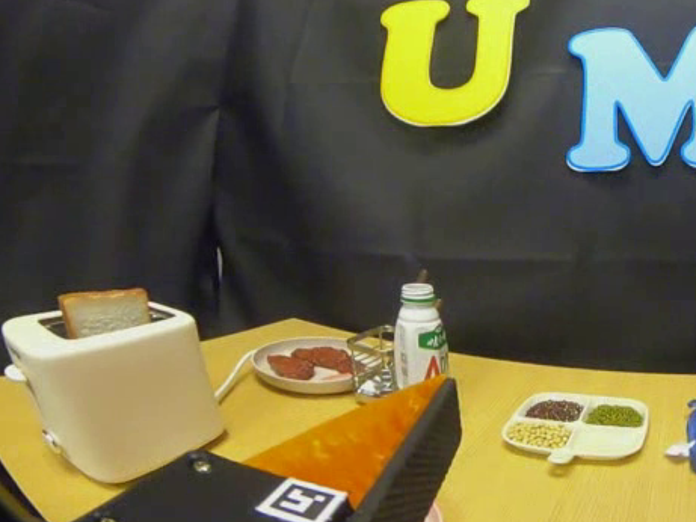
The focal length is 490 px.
Question: distance camera the point at (397, 367)
Report lengths in inches.
Answer: 23

Question: Is the point at (643, 201) less than 60 inches away from where the picture was taken? (Y/N)
Answer: Y.

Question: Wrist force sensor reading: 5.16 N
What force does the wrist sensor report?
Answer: The wrist sensor reports a force of 5.16 N.

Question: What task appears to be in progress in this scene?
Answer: Preparing food, possibly making toast

Question: Which has the lower depth value, the point at (559, 299) or the small white bottle near (420, 337)?
Answer: small white bottle near (420, 337)

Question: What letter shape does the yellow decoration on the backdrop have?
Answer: The letter U

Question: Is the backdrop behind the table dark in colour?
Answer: Yes, the backdrop behind the table is dark.

